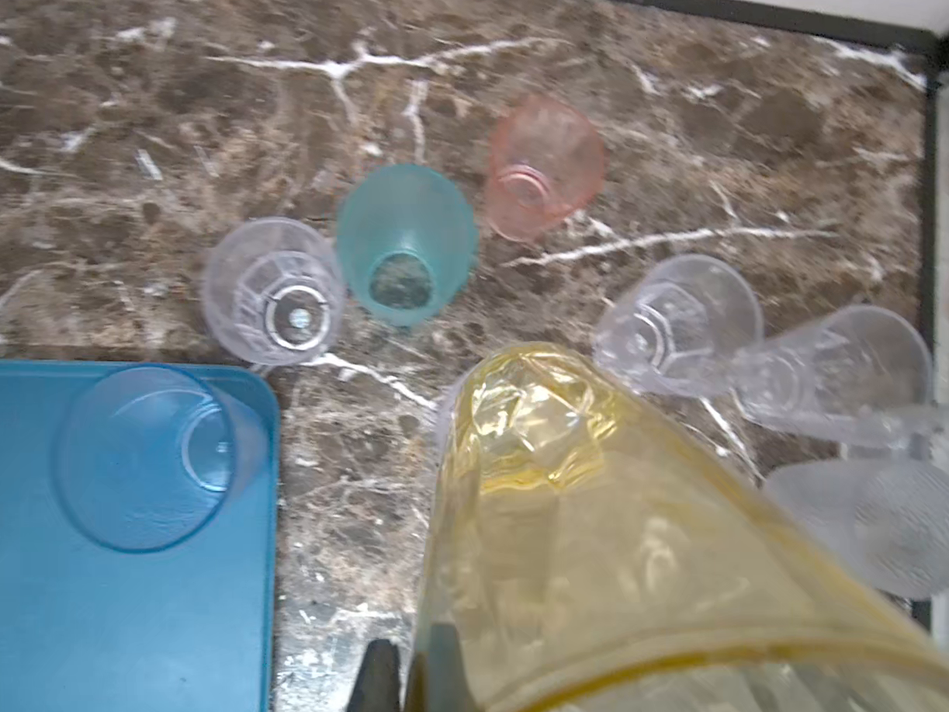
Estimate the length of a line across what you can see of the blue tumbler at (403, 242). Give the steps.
Actual size ≈ 8.1 cm
Endpoints: (351, 289), (460, 192)
Size in the image = √((460 − 351)² + (289 − 192)²) = 146 px
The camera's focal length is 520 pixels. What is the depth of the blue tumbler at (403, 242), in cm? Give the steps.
Depth = focal length × actual size ÷ size in the image = 520 × 8.1 ÷ 146 = 28.8 cm
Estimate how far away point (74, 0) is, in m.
0.408
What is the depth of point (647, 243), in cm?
42.1
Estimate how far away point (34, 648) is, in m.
0.362
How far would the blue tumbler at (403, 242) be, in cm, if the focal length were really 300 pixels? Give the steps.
Depth = focal length × actual size ÷ size in the image = 300 × 8.1 ÷ 146 = 16.6 cm
